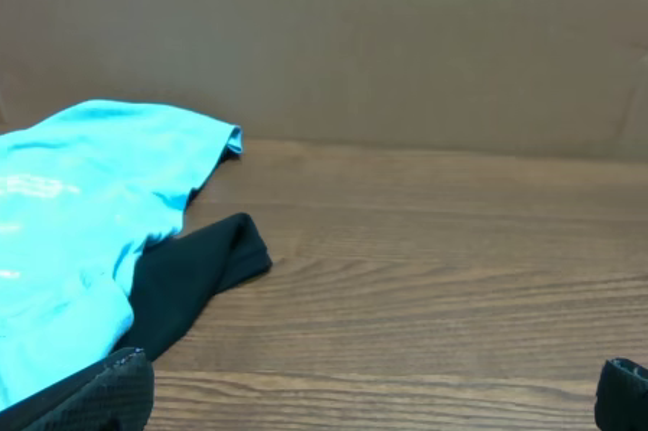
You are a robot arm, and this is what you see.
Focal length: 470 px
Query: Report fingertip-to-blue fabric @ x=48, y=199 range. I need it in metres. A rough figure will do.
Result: 0.42
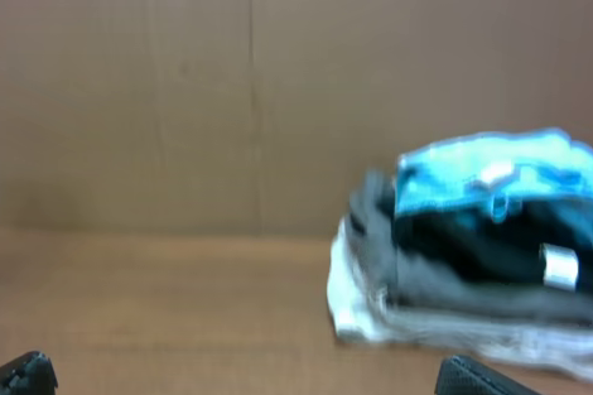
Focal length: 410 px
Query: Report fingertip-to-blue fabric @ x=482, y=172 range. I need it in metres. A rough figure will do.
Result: 0.38
